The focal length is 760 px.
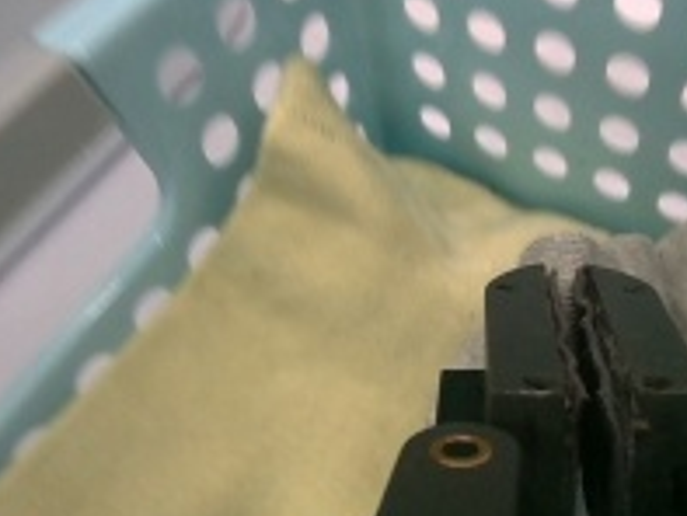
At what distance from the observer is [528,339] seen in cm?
8.5

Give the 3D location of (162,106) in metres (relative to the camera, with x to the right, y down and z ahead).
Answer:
(-0.029, -0.025, 0.135)

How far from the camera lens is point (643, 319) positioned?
0.09 meters

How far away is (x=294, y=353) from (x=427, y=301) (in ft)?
0.09

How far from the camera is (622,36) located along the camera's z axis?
0.423 ft

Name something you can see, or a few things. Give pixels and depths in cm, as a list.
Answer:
- yellow cloth [266,388]: 14.9 cm

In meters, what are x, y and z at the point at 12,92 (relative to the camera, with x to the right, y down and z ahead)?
(-0.046, -0.023, 0.120)

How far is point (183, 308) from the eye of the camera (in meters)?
0.15

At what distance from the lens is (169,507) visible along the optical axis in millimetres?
140

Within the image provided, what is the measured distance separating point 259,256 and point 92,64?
0.04 metres

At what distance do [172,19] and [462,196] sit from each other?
0.07 metres

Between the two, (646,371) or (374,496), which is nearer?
(646,371)

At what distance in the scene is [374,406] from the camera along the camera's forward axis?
0.15 meters

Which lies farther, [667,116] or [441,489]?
[667,116]

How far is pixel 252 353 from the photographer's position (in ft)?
0.49

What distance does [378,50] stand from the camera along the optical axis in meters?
0.17

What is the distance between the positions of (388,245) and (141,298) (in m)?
0.04

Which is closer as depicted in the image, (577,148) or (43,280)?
(577,148)
